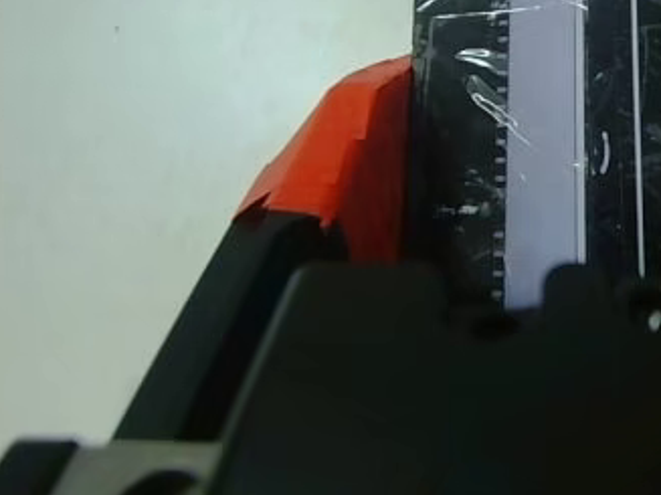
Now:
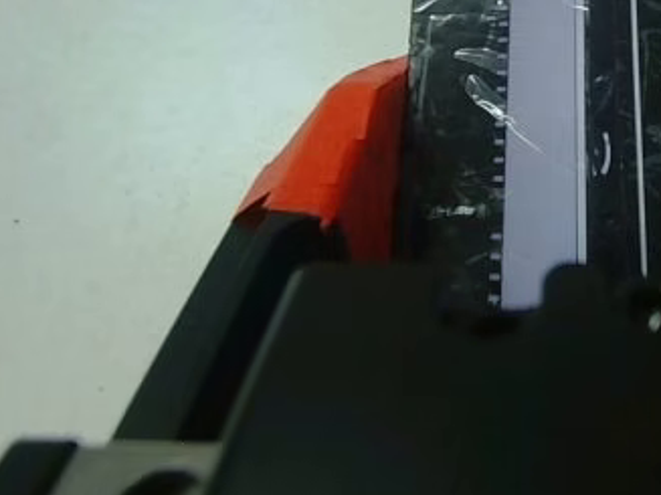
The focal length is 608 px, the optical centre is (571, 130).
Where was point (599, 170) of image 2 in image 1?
moved
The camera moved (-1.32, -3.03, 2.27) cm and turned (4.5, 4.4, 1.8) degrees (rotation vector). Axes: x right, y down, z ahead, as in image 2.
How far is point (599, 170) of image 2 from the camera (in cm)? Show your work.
Same point in image 1: it moved, so can't triangulate
Estimated depth ≈ 10.4 cm
